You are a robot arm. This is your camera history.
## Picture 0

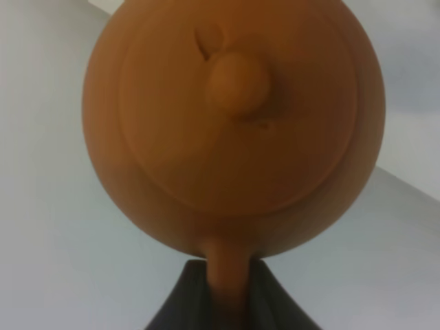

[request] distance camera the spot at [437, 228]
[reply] Approx. 0.259m.
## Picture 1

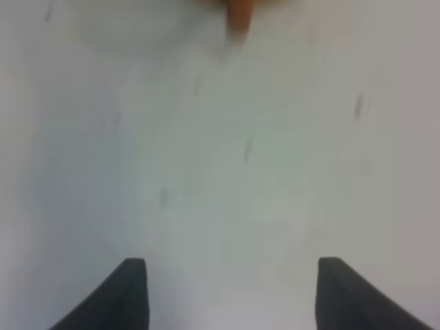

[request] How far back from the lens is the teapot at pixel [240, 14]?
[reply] Approx. 0.272m.
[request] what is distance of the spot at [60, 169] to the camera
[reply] Approx. 0.308m.
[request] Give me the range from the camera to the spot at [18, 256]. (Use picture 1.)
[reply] Approx. 0.330m.
